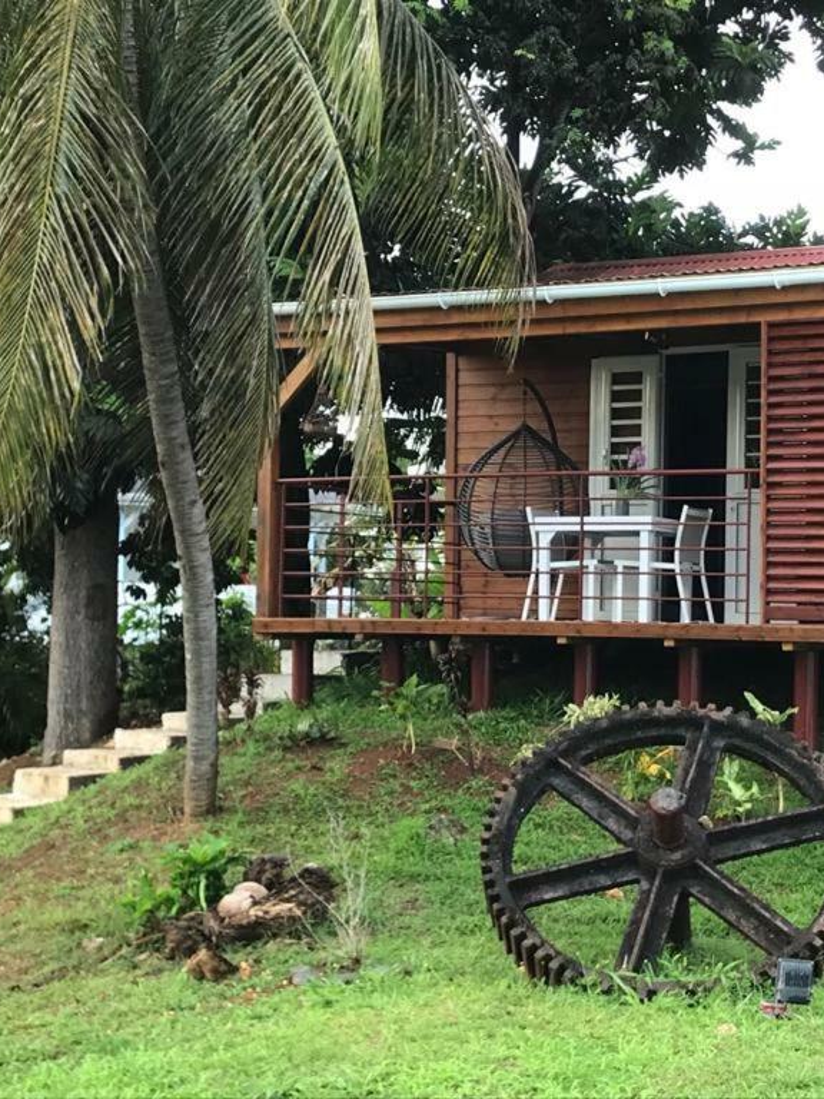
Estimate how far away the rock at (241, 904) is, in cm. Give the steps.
Edge pixels: (223, 919), (259, 883)
Physical size ~ 26.3 cm
Apparent size = sqrt((259 - 223)**2 + (919 - 883)**2) = 51 px
Focal length ~ 1530 px
Depth = focal length * physical size / apparent size = 1530 * 26.3 / 51 = 789.0 cm
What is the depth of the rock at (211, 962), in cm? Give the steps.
Edge pixels: (183, 967), (237, 967)
Physical size ~ 25.5 cm
Apparent size = 237 - 183 = 54 px
Depth = focal length * physical size / apparent size = 1530 * 25.5 / 54 = 722.5 cm
